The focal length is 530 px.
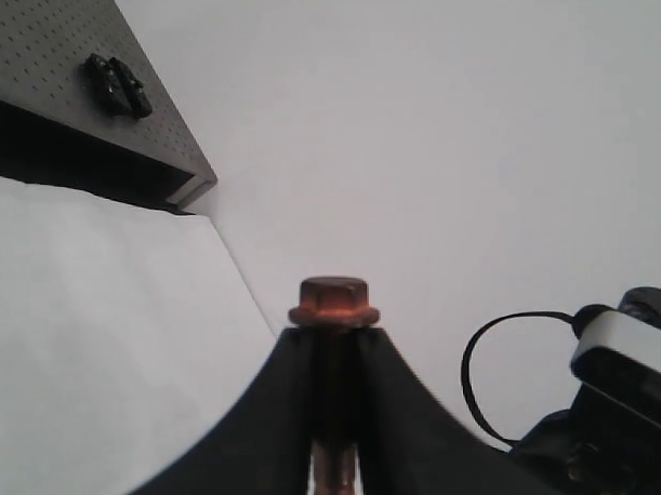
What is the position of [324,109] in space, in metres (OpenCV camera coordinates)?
(-0.010, -0.217, 0.832)

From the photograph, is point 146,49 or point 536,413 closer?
point 536,413

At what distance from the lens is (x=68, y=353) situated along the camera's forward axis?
1.556 feet

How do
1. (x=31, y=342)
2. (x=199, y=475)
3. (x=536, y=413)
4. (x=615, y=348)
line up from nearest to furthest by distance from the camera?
(x=199, y=475), (x=615, y=348), (x=31, y=342), (x=536, y=413)

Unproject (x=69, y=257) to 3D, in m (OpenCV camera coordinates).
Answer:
(-0.265, 0.010, 0.546)

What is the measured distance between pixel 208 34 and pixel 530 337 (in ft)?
2.307

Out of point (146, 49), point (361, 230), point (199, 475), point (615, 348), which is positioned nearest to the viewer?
point (199, 475)

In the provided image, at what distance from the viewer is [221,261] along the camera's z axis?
847 mm

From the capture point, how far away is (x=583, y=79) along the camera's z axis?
2.340 ft

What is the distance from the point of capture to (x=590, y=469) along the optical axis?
0.194 meters

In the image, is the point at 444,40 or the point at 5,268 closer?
the point at 5,268

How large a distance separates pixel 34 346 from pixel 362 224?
479 millimetres

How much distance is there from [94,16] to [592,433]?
896 millimetres

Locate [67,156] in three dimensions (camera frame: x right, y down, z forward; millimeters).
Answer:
(-306, -107, 621)

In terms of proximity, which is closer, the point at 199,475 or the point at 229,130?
the point at 199,475

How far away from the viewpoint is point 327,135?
82.9 centimetres

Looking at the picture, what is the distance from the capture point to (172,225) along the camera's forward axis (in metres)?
0.781

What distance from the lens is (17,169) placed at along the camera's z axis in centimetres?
55.8

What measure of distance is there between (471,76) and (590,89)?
0.511 feet

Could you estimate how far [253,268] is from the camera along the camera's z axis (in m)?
0.864

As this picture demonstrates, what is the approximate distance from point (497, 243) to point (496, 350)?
0.478ft

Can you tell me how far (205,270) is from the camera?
2.573ft

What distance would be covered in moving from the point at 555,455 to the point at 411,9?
73.4 centimetres
